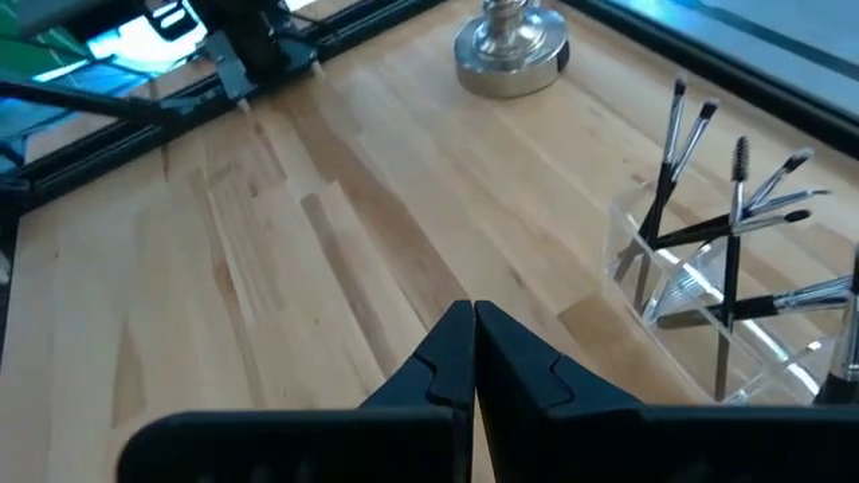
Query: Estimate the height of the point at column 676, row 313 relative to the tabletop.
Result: 1.8 cm.
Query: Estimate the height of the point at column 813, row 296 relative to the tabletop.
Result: 7.7 cm.
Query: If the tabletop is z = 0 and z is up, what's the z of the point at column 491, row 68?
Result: 3.0 cm.
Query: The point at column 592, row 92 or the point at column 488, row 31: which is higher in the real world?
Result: The point at column 488, row 31.
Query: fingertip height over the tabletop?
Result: 21.0 cm.
